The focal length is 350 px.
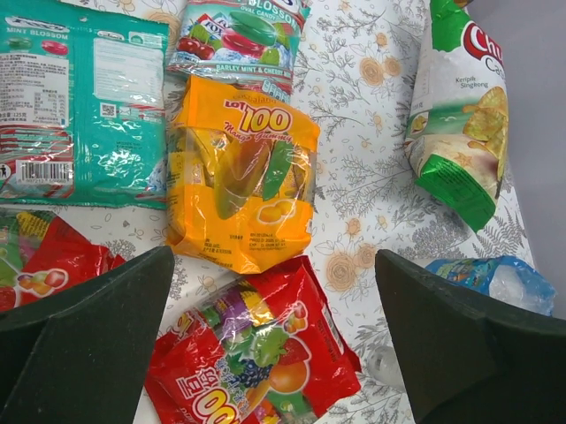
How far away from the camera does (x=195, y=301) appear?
0.324 metres

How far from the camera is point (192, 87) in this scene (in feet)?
0.969

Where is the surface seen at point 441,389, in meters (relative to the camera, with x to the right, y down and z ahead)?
(0.044, 0.046, 0.091)

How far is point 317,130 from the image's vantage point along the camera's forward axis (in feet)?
1.066

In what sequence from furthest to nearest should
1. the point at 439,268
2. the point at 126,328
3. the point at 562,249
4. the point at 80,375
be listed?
1. the point at 562,249
2. the point at 439,268
3. the point at 126,328
4. the point at 80,375

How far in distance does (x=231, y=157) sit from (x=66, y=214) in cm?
14.5

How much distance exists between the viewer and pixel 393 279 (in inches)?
5.04

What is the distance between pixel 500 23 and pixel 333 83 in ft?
1.225

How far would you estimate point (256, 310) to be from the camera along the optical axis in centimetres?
29.0

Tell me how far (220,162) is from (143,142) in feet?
0.230

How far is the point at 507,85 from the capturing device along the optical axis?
0.583 meters

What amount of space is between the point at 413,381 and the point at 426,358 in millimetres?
15

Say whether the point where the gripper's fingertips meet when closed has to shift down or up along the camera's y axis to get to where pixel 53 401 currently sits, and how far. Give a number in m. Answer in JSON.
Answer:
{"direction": "down", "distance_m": 0.022}

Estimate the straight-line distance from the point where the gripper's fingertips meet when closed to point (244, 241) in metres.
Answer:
0.158

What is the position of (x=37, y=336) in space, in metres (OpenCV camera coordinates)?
(-0.047, 0.024, 0.067)

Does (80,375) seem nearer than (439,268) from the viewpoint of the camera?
Yes

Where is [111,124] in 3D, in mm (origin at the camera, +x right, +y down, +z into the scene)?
(-137, -76, 287)

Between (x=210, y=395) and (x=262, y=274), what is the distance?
0.106 metres

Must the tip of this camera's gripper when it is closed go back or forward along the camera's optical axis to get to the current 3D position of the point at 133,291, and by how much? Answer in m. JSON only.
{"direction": "back", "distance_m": 0.039}

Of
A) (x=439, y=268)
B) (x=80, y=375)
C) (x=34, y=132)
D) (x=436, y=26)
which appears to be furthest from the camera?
(x=436, y=26)

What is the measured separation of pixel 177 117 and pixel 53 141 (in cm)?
9.6

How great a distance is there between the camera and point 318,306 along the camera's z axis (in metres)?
0.312

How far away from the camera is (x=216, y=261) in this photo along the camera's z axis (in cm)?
28.5

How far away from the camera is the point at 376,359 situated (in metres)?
0.388

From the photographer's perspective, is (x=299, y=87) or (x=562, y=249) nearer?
(x=299, y=87)

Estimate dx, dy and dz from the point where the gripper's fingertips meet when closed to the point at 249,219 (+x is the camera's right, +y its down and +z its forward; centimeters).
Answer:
(-2.2, -1.4, 15.9)

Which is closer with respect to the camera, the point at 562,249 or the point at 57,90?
the point at 57,90
